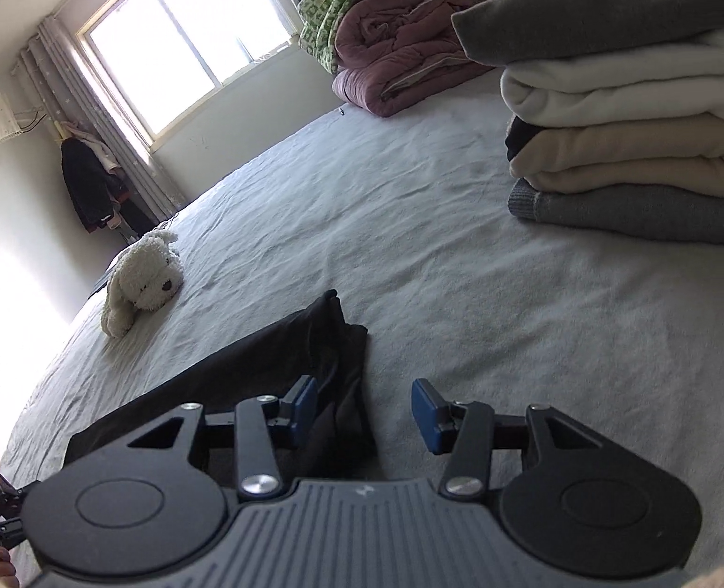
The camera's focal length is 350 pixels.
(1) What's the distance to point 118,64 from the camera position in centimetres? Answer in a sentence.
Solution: It's roughly 173.4 centimeters from the lens.
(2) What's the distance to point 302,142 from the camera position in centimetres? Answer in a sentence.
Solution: It's roughly 100.6 centimeters from the lens.
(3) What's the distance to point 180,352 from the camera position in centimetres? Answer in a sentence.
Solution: It's roughly 36.5 centimeters from the lens.
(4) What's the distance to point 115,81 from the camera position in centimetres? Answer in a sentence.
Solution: It's roughly 180.5 centimeters from the lens.
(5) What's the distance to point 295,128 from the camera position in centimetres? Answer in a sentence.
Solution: It's roughly 218.3 centimeters from the lens.
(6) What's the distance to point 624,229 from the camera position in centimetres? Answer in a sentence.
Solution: It's roughly 17.6 centimeters from the lens.
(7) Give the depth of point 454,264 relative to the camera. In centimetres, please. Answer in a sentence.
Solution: It's about 24.5 centimeters away.
